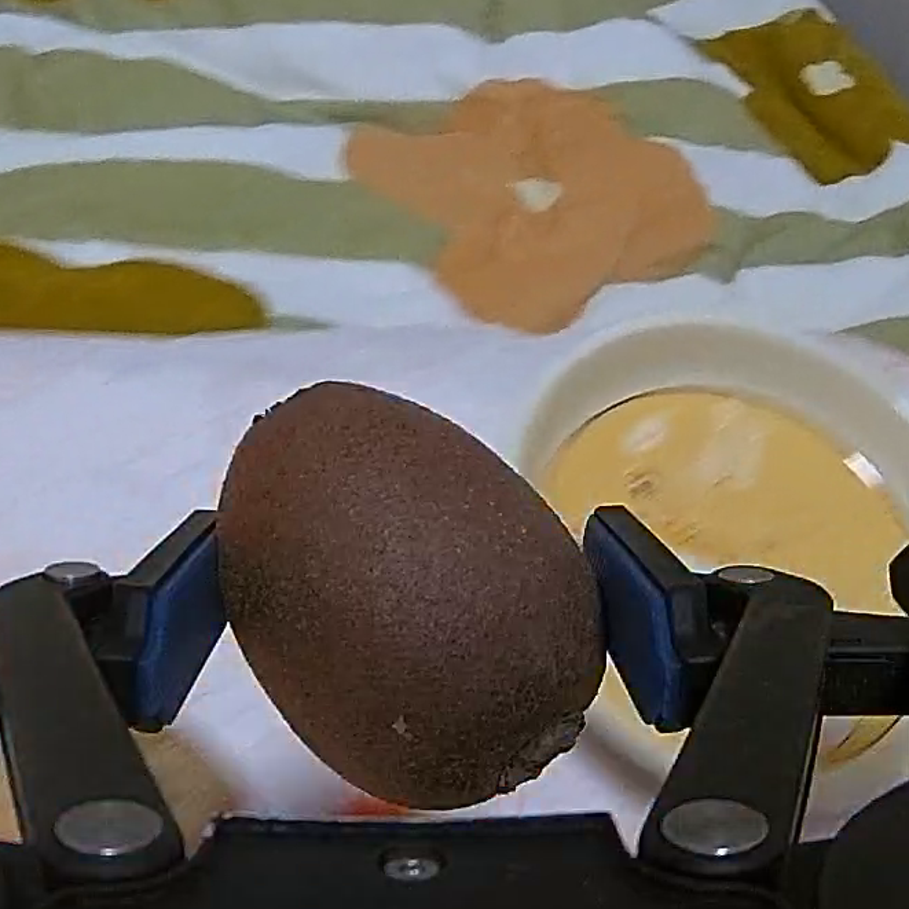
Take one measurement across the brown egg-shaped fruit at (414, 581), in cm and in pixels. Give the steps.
Real span ≈ 4.7 cm
Edges: (271, 699), (530, 487)
Span in the image = √((530 − 271)² + (699 − 487)²) = 335 px
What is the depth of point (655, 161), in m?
0.78
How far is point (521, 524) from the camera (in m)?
0.13
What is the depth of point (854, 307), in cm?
70.8
